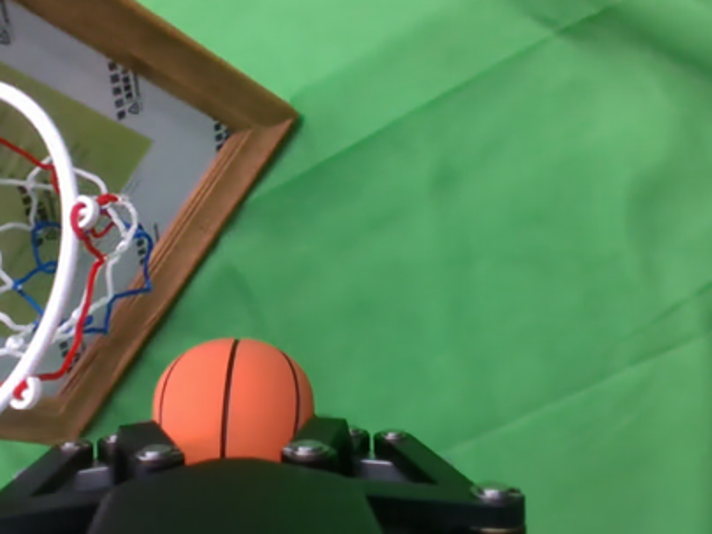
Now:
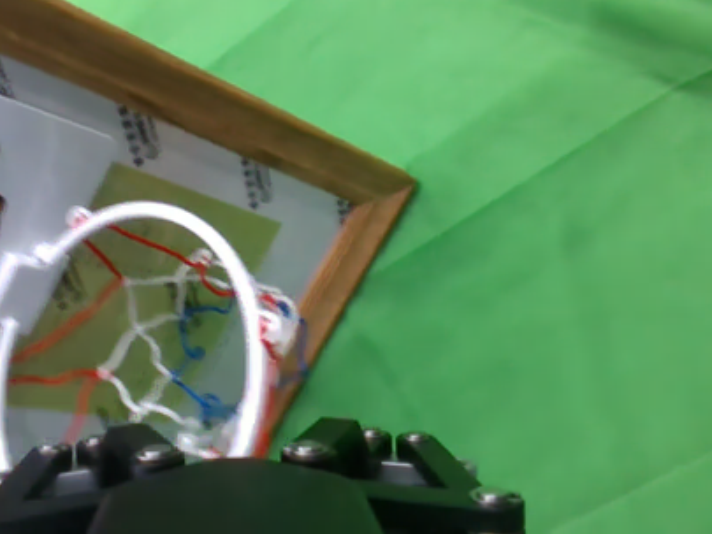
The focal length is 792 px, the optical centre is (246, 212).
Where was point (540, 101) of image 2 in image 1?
[426, 38]
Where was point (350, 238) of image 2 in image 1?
[225, 165]
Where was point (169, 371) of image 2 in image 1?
[11, 279]
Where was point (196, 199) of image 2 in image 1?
[53, 97]
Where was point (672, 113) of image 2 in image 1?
[551, 58]
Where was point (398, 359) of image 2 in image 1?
[265, 292]
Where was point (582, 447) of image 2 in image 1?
[435, 387]
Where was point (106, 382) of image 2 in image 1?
out of view
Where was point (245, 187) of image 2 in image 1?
[112, 93]
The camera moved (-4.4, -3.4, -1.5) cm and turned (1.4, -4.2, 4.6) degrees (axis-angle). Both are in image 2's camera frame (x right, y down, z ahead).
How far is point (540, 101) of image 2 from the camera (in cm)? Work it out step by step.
Match in image 1: (426, 38)
Lens distortion: small
Without the rotation = (426, 38) rotated by (-1.4, 4.2, -4.6) degrees = (473, 39)
Shift in x = 473 - 540 = -67 px
Pixels from centre = 473 - 246 = 227 px
Depth = (focal length * move right - pixels from centre * move ahead) / shift = (792 * (-4.4) - 227 * (-1.5)) / (-67) = (-3484.8 - (-340.5)) / (-67) = -3144.3 / (-67) = 46.9 cm
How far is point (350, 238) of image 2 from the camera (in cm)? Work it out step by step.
Match in image 1: (225, 165)
Lens distortion: small
Without the rotation = (225, 165) rotated by (-1.4, 4.2, -4.6) degrees = (280, 184)
Shift in x = 280 - 350 = -70 px
Pixels from centre = 280 - 246 = 34 px
Depth = (focal length * move right - pixels from centre * move ahead) / shift = (792 * (-4.4) - 34 * (-1.5)) / (-70) = (-3484.8 - (-51)) / (-70) = -3433.8 / (-70) = 49.1 cm
